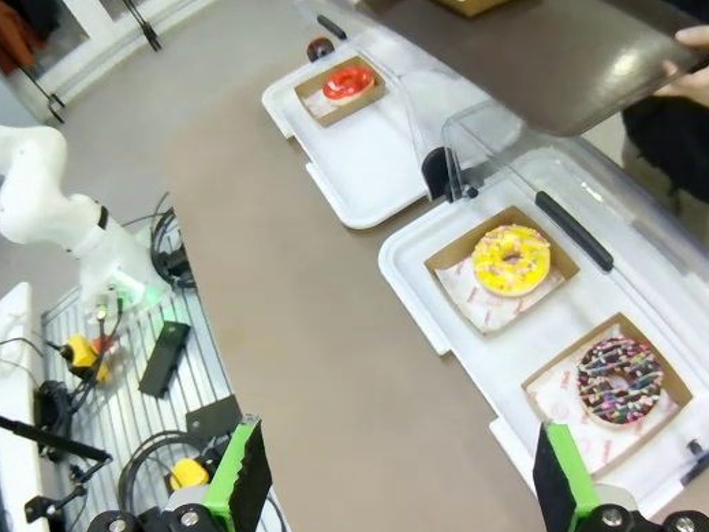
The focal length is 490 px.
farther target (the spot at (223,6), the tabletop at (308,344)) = the spot at (223,6)
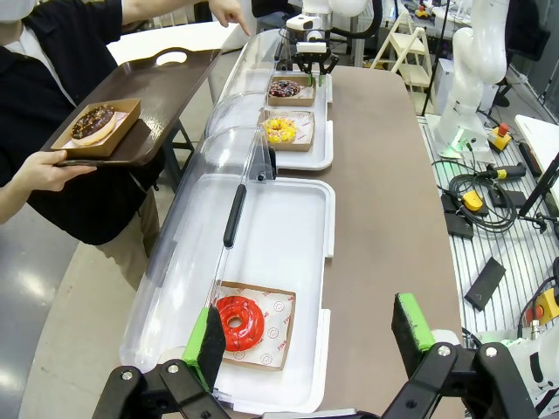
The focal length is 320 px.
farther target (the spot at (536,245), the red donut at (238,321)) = the spot at (536,245)
